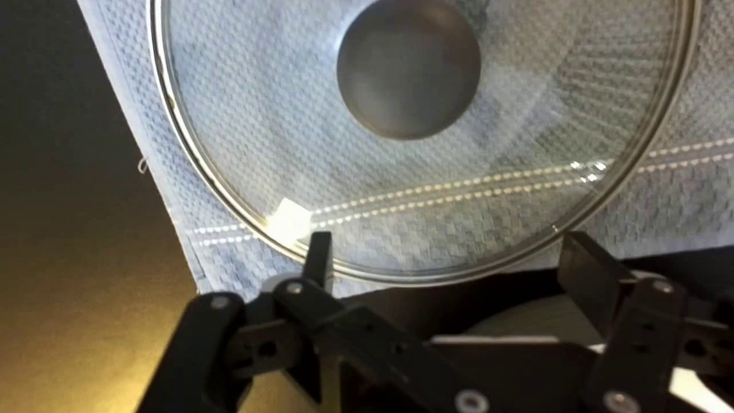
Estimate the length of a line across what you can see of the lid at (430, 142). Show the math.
Actual size: about 25.6 cm
Edge pixels: (182, 142), (649, 142)
Size in the image = 649 - 182 = 467 px
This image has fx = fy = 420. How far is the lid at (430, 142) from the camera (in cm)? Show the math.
Distance from the camera = focal length * actual size / size in the image = 420 * 25.6 / 467 = 23.0 cm
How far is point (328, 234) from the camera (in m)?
0.15
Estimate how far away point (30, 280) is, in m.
0.30
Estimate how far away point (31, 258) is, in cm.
29.5
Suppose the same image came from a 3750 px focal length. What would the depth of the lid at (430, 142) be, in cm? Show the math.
Distance from the camera = focal length * actual size / size in the image = 3750 * 25.6 / 467 = 205.6 cm
